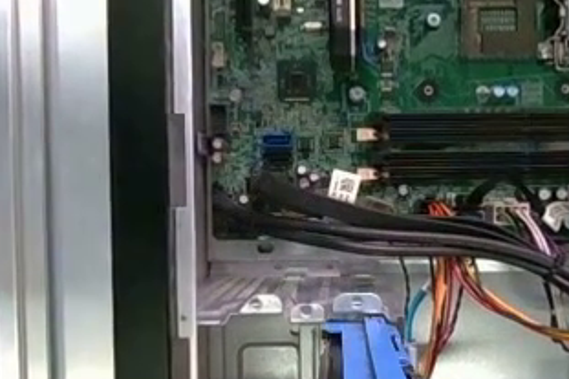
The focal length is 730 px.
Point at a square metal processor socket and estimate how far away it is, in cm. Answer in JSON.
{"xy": [498, 10], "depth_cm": 39.1}
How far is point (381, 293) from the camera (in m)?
0.38
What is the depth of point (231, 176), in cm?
39.3
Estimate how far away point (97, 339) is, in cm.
41.7
